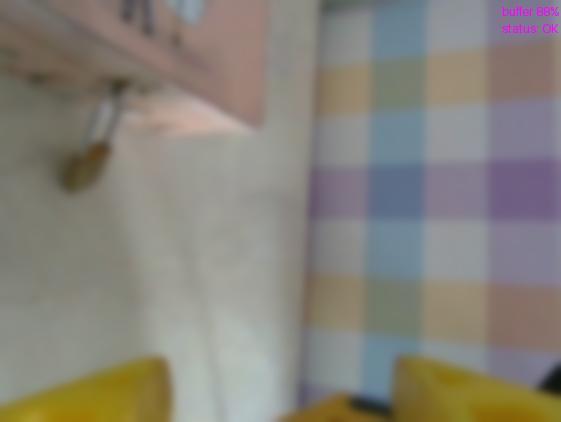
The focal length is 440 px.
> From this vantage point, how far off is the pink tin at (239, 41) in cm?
30.9 centimeters
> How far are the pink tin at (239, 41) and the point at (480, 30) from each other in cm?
51.9 centimeters
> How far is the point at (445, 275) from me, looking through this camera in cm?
65.0 centimeters
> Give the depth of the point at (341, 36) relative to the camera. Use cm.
76.6 centimeters
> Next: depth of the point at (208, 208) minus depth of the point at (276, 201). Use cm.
-14.1 centimeters
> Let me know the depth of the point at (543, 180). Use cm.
61.5 centimeters
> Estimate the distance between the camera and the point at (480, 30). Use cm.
67.4 centimeters
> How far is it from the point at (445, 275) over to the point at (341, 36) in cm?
43.4 centimeters
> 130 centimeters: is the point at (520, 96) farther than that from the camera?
No
